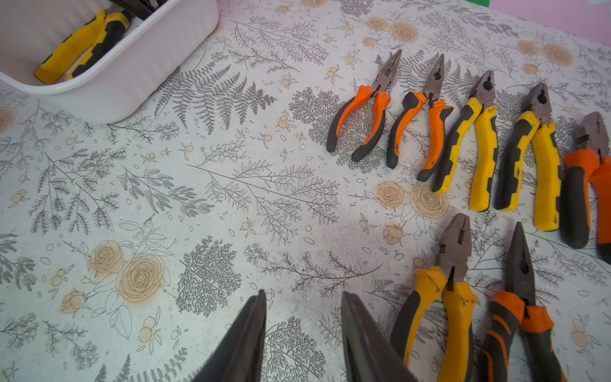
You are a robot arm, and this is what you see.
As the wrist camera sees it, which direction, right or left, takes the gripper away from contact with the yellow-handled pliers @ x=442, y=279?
Left
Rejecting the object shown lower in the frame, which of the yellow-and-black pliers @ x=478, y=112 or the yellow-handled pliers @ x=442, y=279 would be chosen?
The yellow-and-black pliers
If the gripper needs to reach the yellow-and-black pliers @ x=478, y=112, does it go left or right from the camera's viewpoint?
Right
